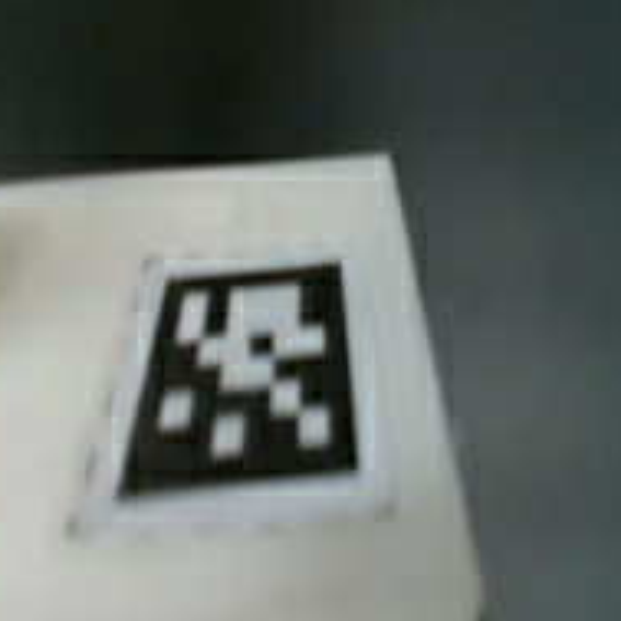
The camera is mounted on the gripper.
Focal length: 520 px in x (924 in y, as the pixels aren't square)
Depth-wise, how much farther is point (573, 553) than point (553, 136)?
Roughly 3.4 centimetres

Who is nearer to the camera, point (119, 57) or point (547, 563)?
Point (119, 57)

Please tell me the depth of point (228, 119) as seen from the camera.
Roughly 13.0 centimetres

